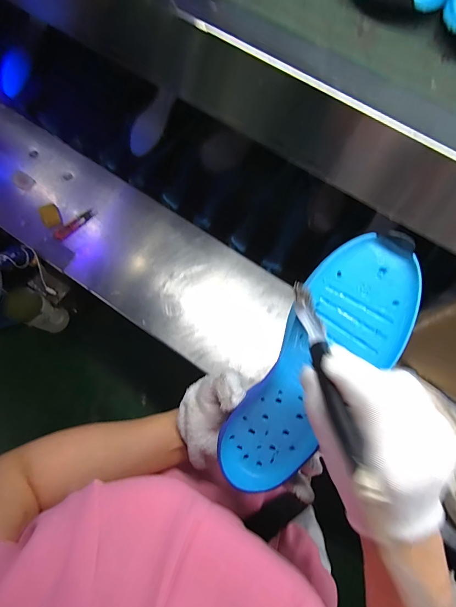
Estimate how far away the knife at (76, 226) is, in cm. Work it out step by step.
Edge pixels: (54, 238), (93, 210)
Actual size parallel to the image plane ≈ 10.0 cm
Size in the image = √((93 - 54)² + (238 - 210)²) = 48 px
Focal length ≈ 330 px
Depth = focal length · actual size / size in the image = 330 · 10.0 / 48 = 68.8 cm
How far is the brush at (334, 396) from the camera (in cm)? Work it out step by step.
Edge pixels: (295, 287), (374, 500)
Actual size parallel to the image plane ≈ 16.3 cm
Size in the image = √((374 - 295)² + (500 - 287)²) = 227 px
Depth = focal length · actual size / size in the image = 330 · 16.3 / 227 = 23.7 cm
